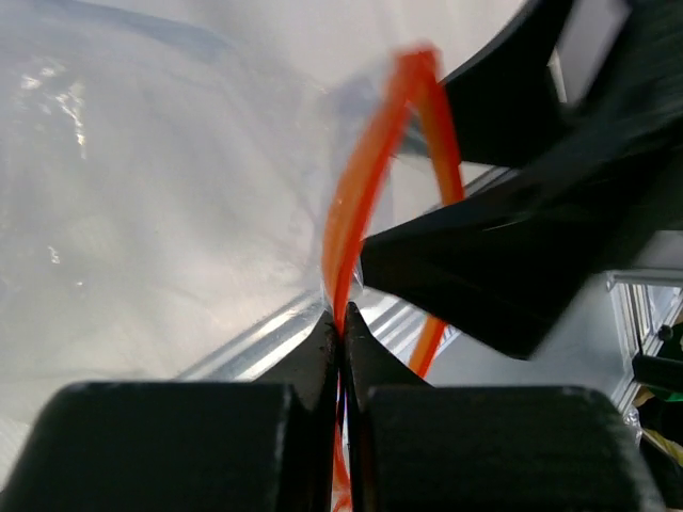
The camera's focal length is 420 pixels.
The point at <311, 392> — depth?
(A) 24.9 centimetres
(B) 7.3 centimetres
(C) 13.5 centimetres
(B)
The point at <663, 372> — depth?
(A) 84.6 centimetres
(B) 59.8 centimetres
(A)
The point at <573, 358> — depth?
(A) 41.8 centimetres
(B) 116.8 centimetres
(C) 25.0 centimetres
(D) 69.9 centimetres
(D)
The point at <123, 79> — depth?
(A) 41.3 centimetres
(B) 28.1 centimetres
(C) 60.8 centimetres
(B)
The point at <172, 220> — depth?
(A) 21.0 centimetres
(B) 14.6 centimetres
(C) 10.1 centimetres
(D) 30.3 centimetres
(D)
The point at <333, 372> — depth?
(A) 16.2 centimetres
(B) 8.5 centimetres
(B)
